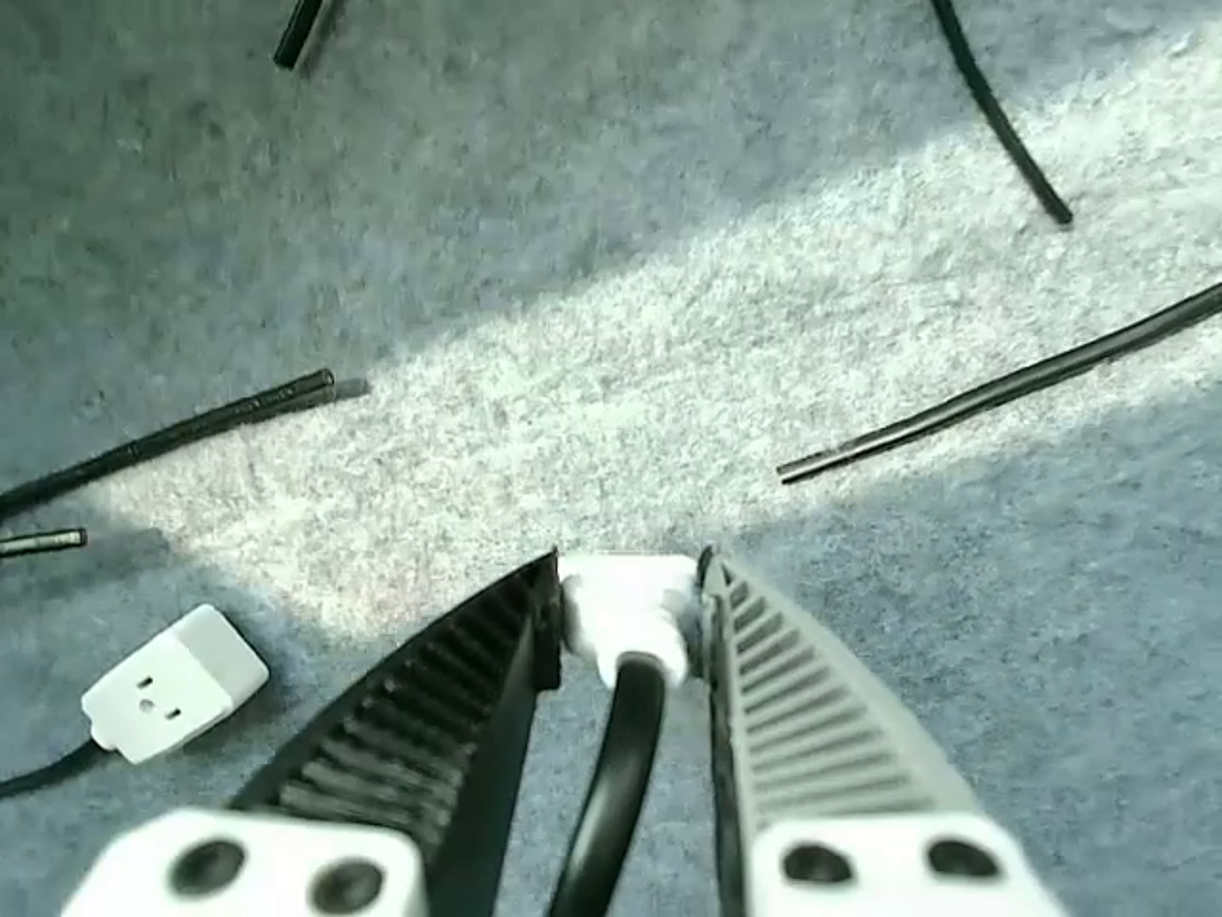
So how far away from us is the small white socket in this picture?
23.9 centimeters
So how far away from us is the white plug in this picture?
12.9 centimeters
Tell me the width of the small white socket in the real world.
2.9 centimeters
Longest side of the small white socket — how long?
5.0 centimeters
